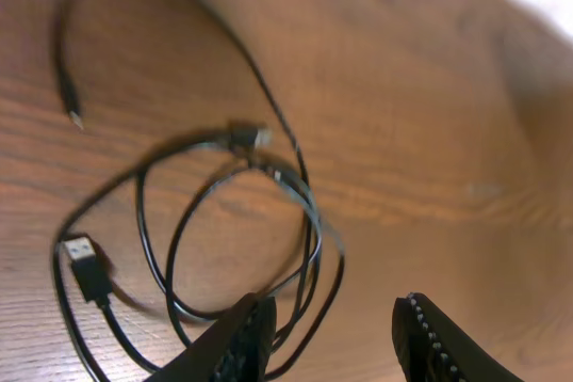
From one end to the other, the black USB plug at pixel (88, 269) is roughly 5cm.
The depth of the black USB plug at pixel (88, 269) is 22cm.
